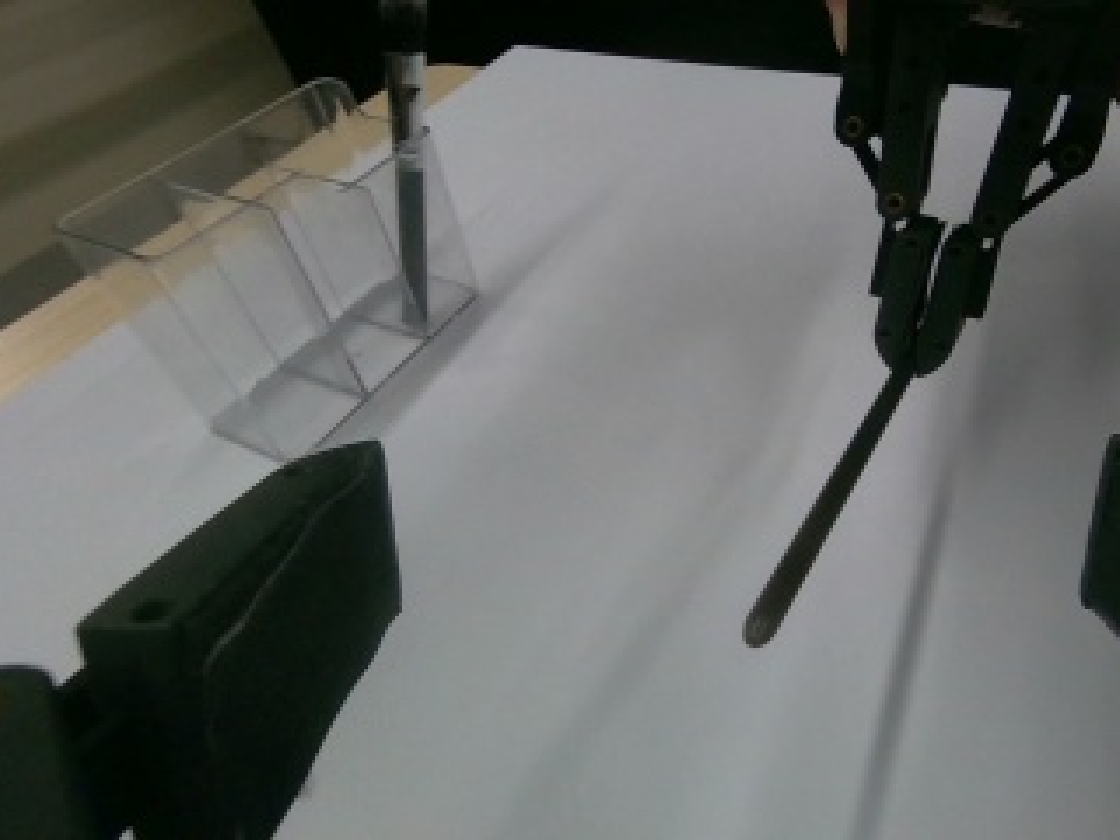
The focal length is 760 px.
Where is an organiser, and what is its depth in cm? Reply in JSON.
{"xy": [239, 246], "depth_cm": 25.6}
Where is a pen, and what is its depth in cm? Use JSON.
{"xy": [400, 61], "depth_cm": 29.6}
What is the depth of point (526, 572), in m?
0.26
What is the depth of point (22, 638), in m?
0.26
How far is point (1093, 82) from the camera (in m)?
0.17
